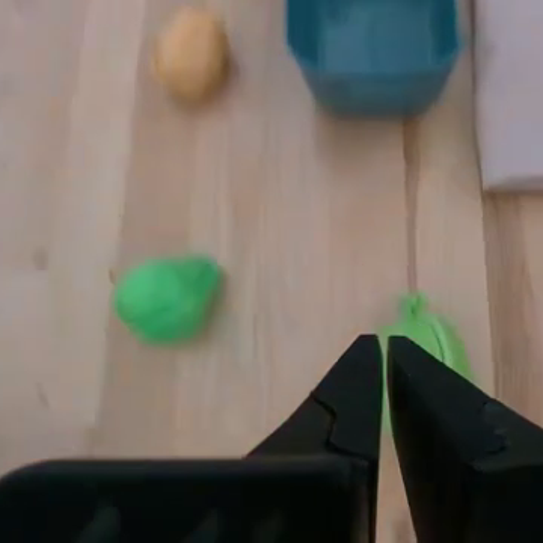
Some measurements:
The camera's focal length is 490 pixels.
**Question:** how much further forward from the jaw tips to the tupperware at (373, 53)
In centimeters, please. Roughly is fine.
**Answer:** About 26 centimeters.

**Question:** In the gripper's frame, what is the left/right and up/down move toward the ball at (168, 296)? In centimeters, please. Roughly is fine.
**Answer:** Move the gripper 10 centimeters to the left and 4 centimeters down.

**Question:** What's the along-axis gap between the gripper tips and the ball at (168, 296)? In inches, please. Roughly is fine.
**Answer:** 6 inches forward.

